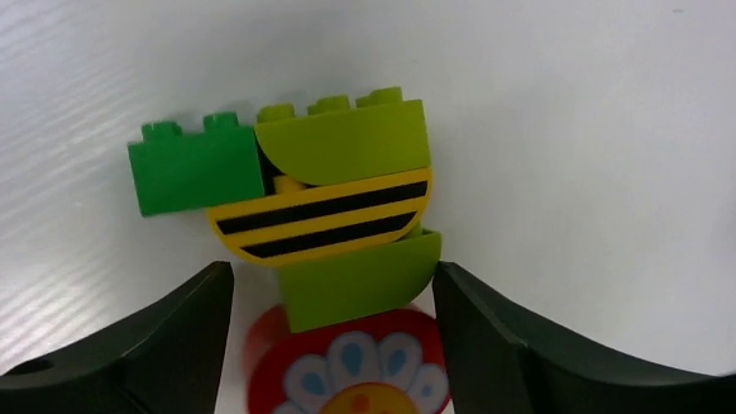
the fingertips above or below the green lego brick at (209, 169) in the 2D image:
below
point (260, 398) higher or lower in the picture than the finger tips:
lower
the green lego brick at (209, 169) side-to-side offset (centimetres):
left by 3
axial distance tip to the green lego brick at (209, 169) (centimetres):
1
